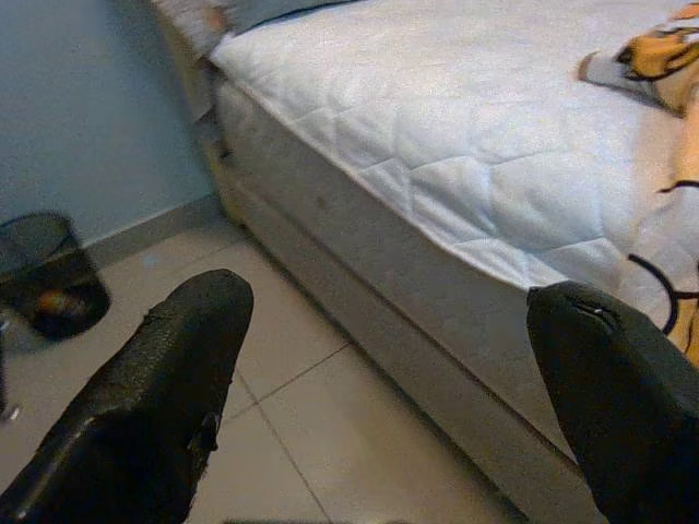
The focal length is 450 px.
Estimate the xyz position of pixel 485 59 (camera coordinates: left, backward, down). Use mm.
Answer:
(-207, -689, -319)

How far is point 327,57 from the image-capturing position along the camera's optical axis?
79.6 cm

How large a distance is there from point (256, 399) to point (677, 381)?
0.97 m

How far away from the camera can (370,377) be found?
962 millimetres

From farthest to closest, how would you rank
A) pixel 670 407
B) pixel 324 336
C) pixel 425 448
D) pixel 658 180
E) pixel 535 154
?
pixel 324 336 → pixel 425 448 → pixel 535 154 → pixel 658 180 → pixel 670 407

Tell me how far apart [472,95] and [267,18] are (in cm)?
61.6

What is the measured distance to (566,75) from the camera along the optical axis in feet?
1.98

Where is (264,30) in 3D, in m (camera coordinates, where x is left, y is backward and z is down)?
(0.190, -0.959, -0.508)

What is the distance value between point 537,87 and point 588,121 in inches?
4.47

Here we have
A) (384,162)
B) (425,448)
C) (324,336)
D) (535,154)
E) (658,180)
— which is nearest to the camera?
(658,180)

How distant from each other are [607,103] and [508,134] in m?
0.13

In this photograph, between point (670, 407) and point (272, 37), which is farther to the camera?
point (272, 37)

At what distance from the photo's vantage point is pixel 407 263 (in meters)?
0.64

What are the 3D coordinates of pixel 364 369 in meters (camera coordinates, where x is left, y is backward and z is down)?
(-0.025, -0.978, 0.231)

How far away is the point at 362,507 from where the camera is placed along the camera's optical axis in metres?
0.79

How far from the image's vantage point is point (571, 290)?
8.8 cm

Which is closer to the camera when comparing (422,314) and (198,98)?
(422,314)

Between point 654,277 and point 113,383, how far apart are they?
395mm

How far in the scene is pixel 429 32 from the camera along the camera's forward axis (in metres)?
0.82

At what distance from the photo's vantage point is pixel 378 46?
795 millimetres

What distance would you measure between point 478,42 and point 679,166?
1.602 feet

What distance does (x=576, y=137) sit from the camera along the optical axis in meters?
0.49

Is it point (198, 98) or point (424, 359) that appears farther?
point (198, 98)
